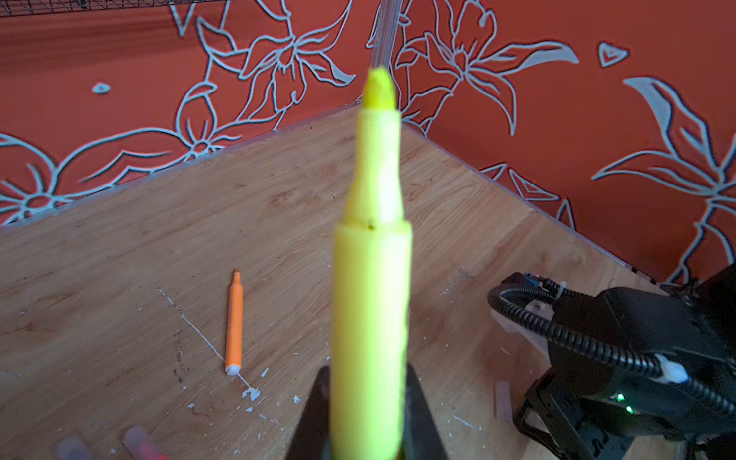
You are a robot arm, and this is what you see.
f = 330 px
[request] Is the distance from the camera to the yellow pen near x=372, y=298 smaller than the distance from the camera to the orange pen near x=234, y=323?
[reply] yes
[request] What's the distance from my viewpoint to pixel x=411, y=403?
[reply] 82 millimeters
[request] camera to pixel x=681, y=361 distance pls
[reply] 191 millimeters
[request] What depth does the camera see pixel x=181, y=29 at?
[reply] 457 millimeters
